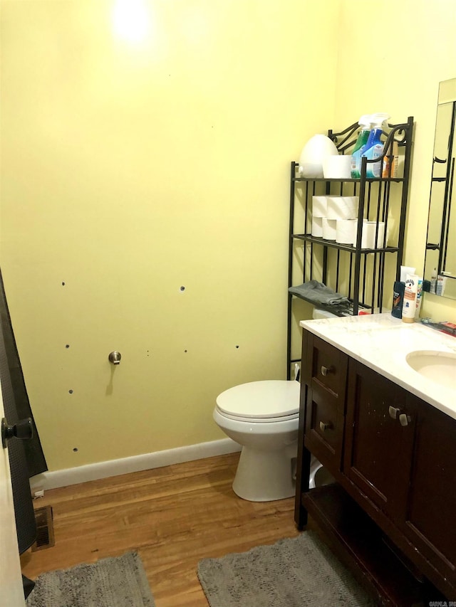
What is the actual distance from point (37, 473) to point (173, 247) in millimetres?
1192

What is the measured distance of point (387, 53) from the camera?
1986 millimetres

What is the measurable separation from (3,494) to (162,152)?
5.12ft

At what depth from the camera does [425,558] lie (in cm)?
128

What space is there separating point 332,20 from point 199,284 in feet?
4.55

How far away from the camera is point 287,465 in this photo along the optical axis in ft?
7.28

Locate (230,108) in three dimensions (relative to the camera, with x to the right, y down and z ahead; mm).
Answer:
(11, -889, 2238)

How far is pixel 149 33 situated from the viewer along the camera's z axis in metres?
2.05

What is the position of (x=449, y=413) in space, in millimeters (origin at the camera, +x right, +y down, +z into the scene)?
(517, 258, 1149)

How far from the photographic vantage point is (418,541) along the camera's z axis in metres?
1.30

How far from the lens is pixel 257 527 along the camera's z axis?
2.03 meters

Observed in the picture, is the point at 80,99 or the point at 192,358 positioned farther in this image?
the point at 192,358

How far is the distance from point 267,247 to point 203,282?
0.37 metres

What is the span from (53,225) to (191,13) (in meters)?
1.08

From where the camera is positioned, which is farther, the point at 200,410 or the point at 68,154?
the point at 200,410

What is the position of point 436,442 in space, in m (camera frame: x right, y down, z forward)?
(0.52, 0.35, 1.22)

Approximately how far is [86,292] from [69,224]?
1.00 feet

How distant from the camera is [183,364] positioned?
2.42m

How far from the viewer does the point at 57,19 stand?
1925 millimetres

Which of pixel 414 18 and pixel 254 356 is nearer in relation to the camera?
pixel 414 18

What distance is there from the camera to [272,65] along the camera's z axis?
2266mm
